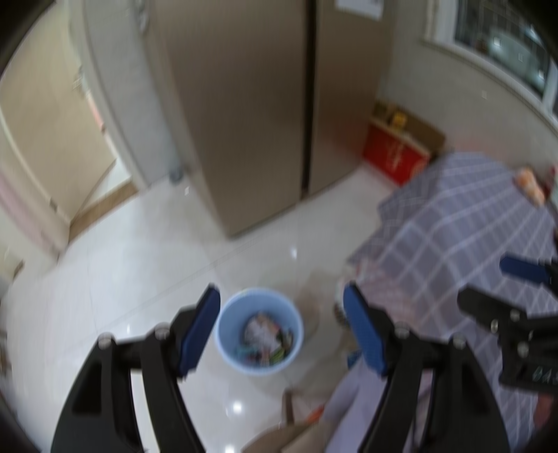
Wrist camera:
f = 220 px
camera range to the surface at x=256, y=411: 58.7 cm
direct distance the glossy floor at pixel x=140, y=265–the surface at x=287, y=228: 80.3 cm
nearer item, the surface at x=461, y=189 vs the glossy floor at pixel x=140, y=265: The surface at x=461, y=189
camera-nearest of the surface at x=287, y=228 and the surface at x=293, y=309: The surface at x=293, y=309
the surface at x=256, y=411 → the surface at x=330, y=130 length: 118.4 cm
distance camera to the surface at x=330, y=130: 84.8 cm
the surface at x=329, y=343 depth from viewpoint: 73.7 cm
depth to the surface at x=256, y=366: 62.5 cm
